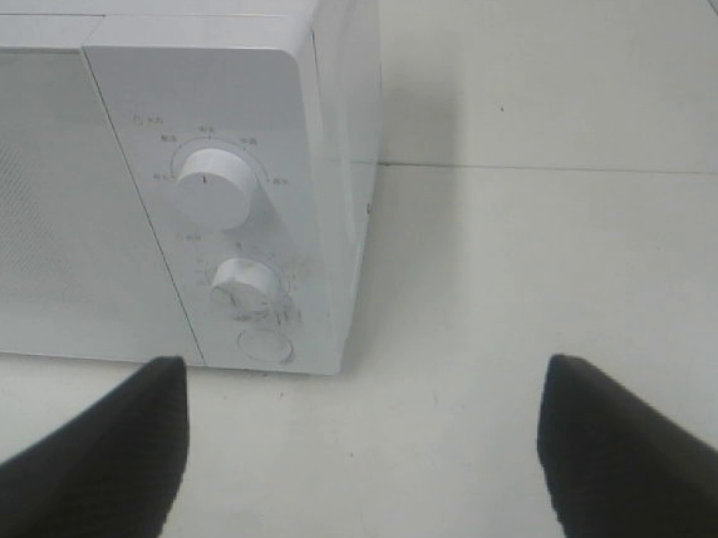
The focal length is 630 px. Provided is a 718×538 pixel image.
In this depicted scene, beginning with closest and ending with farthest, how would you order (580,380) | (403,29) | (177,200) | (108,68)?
(580,380) → (108,68) → (177,200) → (403,29)

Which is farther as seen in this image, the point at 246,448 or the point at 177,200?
the point at 246,448

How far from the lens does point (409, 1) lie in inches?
33.08

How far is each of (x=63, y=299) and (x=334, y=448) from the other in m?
0.194

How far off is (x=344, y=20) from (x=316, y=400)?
24.5 cm

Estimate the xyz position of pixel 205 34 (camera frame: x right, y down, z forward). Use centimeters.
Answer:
(-6.6, -10.0, 26.5)

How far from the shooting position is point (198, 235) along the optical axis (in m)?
0.338

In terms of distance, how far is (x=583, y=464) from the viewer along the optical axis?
0.340 ft

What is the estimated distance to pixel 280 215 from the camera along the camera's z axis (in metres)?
0.319

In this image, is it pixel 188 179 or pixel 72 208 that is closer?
pixel 188 179

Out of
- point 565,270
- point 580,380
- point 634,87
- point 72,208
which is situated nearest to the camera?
point 580,380

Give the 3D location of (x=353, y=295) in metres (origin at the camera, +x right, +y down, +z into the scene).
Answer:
(-0.004, 0.019, 0.455)

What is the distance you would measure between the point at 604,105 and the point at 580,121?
0.039 metres

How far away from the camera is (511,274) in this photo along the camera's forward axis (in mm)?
498

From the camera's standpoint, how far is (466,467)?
392 millimetres

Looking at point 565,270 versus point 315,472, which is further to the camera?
point 565,270

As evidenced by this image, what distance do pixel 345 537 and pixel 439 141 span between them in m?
0.389

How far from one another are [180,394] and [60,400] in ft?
1.236

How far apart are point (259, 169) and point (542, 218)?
0.315 meters

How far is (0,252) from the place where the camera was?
14.60 inches

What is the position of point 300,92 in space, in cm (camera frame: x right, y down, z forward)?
(-2.5, -7.6, 26.8)

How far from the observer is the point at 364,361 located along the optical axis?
449 millimetres

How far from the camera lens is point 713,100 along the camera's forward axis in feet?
2.100
